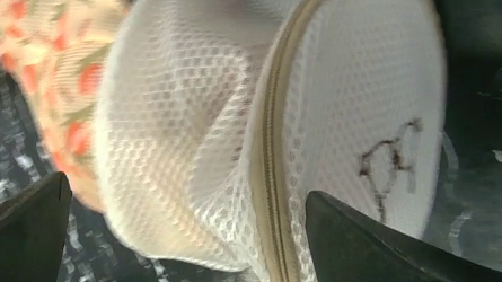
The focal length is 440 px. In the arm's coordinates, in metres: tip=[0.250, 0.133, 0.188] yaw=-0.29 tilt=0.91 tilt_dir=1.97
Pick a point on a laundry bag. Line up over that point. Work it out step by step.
Laundry bag: at (204, 104)
Where the gripper would land: (223, 184)
Offset right in the picture ≈ -0.025 m
Offset up in the picture ≈ 0.026 m
Picture right, in the arm's axes = (cos(yaw), sin(yaw)) = (cos(-0.29), sin(-0.29)) = (0.958, -0.286)
Picture up, in the arm's axes = (-sin(yaw), cos(yaw)) = (0.286, 0.958)
Move = offset right · picture right + offset up · picture up = -0.025 · (0.958, -0.286) + 0.026 · (0.286, 0.958) = (-0.017, 0.032) m
Target = tip + move = (0.250, 0.133) + (-0.017, 0.032) = (0.233, 0.165) m
Length of the move = √((-0.017)² + 0.032²) = 0.036 m
Lined up already (within 0.02 m)? 0.036 ≥ 0.02, so no
